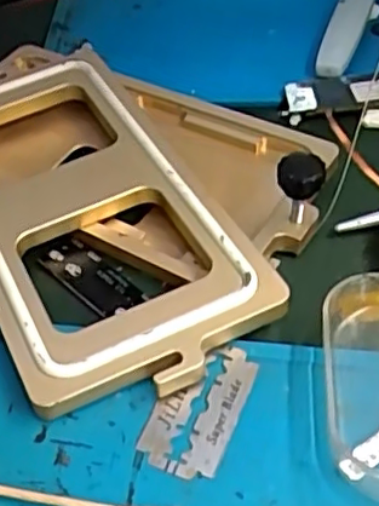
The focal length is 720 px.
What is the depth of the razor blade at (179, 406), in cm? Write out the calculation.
Endpoints: (233, 346), (175, 477)
Real size ≈ 3.9 cm
Apparent size = sqrt((233 - 175)^2 + (477 - 346)^2) = 143 px
Distance = focal length * real size / apparent size = 720 * 3.9 / 143 = 19.6 cm
